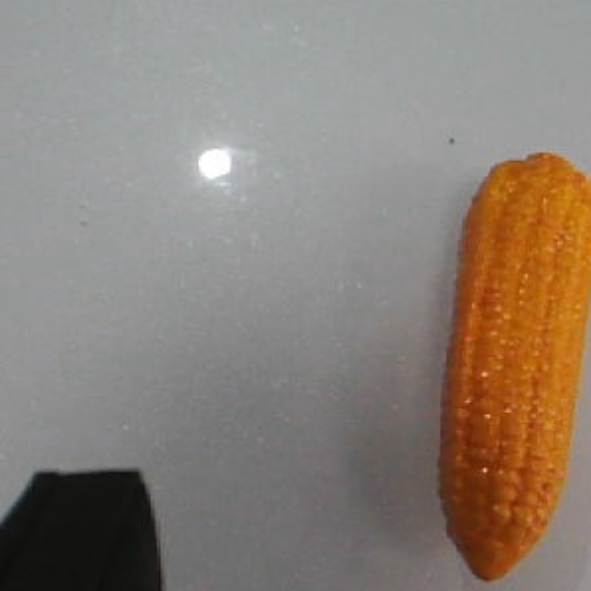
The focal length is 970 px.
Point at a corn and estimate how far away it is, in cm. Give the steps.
Pixel: (532, 235)
Edges: (478, 577), (545, 154)
Size in the image = √((545 - 478)² + (577 - 154)²) = 428 px
Real size ≈ 13.6 cm
Distance from the camera = focal length × real size / size in the image = 970 × 13.6 / 428 = 30.8 cm
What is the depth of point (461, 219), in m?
0.358
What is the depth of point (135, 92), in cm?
38.3
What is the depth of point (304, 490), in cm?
31.8
